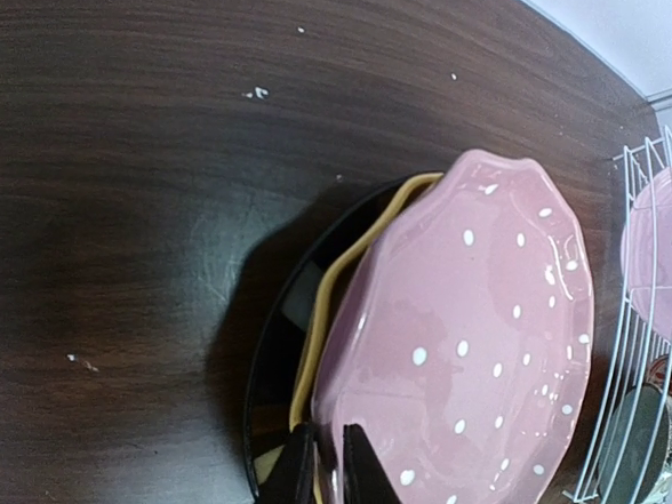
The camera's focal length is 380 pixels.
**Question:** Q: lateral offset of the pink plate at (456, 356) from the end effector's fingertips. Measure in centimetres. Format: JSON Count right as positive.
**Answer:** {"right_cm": 5.1}

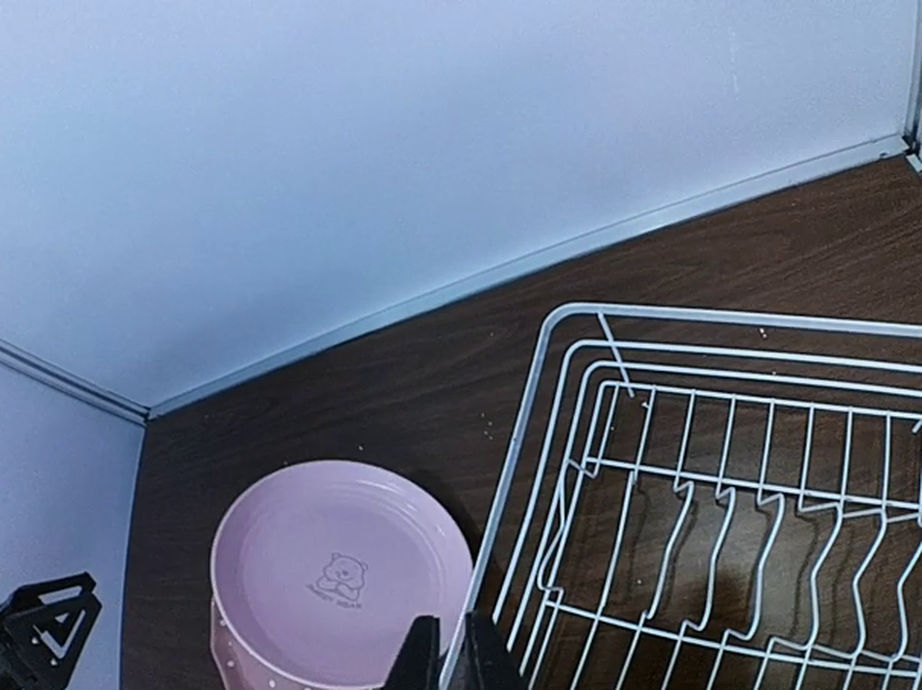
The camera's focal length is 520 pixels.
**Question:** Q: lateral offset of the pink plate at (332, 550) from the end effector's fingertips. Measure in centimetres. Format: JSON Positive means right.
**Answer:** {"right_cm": -10.4}

